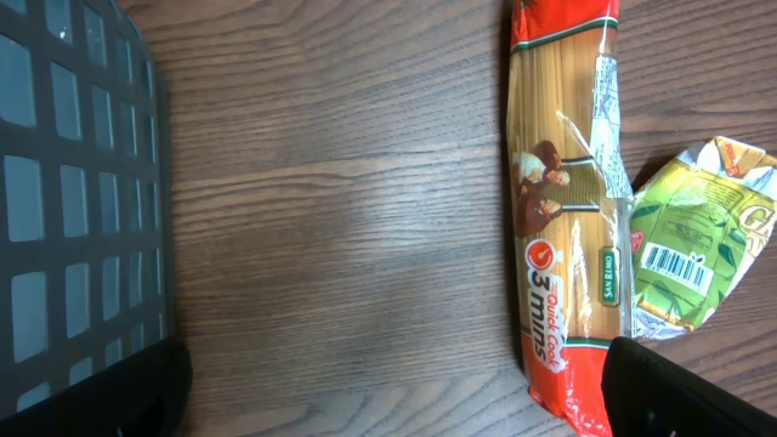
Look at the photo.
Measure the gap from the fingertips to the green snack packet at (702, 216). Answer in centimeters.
23.8 cm
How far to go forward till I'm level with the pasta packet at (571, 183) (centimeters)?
13.8 cm
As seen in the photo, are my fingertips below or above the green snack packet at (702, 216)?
below
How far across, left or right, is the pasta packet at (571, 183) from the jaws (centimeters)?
10.3 cm to the right
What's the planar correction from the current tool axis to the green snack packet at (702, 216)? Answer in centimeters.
18.9 cm to the right, 3.0 cm down
